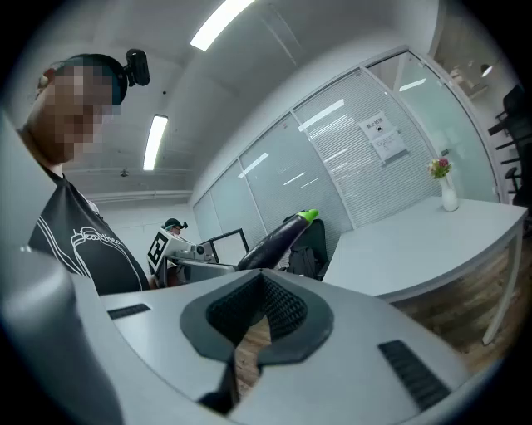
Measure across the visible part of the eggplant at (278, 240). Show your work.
Real span ≈ 3.2 cm
Opposite edges: (270, 232), (287, 250)
Span in pixels = √((287 − 270)² + (250 − 232)²) = 25 px
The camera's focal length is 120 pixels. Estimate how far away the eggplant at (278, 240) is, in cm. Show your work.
Distance from the camera = focal length × real span ÷ span in pixels = 120 × 3.2 ÷ 25 = 15.4 cm
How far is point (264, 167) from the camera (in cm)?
183.4
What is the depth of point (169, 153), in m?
2.745
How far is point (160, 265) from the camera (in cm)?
16.2
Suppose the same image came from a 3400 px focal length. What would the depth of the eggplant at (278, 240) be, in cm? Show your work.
Distance from the camera = focal length × real span ÷ span in pixels = 3400 × 3.2 ÷ 25 = 435.2 cm
